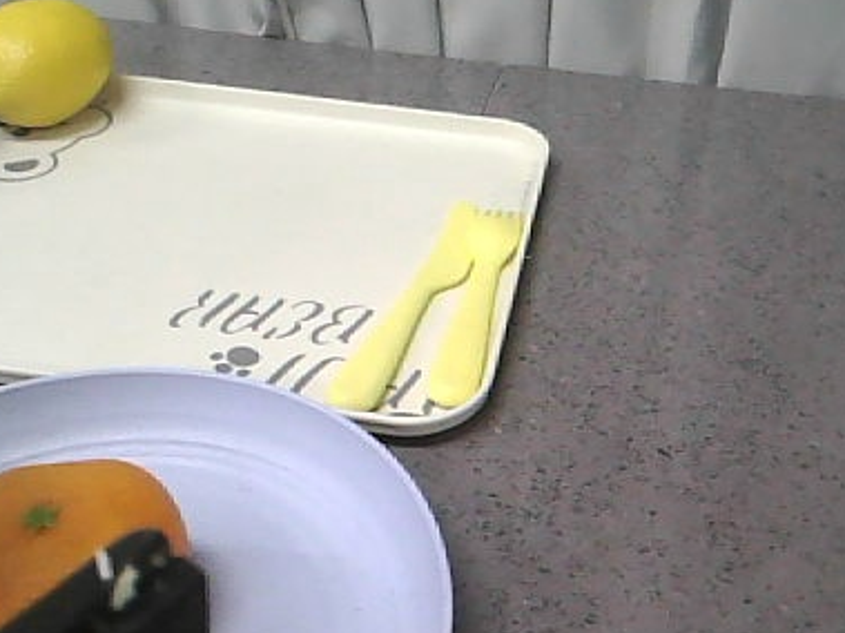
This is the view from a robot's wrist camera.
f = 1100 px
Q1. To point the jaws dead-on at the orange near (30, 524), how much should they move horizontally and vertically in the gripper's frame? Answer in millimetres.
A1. 142 mm to the left; 94 mm down

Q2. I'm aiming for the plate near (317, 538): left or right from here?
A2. Left

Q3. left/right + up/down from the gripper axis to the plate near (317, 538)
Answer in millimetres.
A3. 77 mm to the left; 137 mm down

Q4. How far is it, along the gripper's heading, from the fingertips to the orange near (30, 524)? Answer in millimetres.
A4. 165 mm

